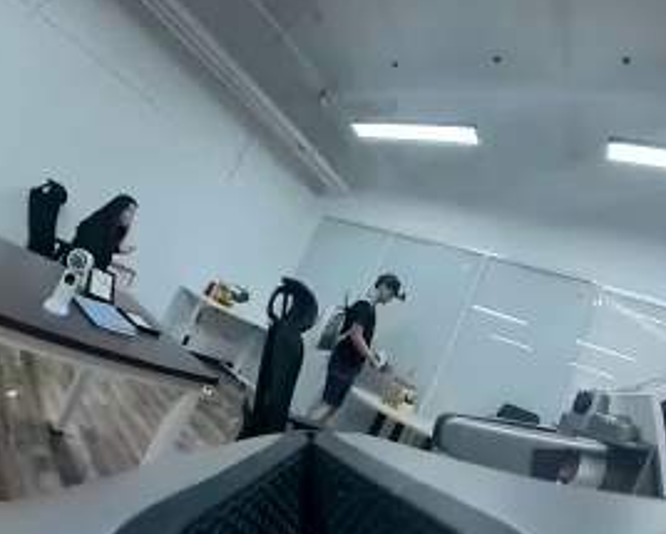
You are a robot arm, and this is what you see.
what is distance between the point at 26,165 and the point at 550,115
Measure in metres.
4.65 m.
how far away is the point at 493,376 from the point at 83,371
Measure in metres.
3.05 m.
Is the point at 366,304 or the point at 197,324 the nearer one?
The point at 366,304.
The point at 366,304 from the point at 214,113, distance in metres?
2.54 m.
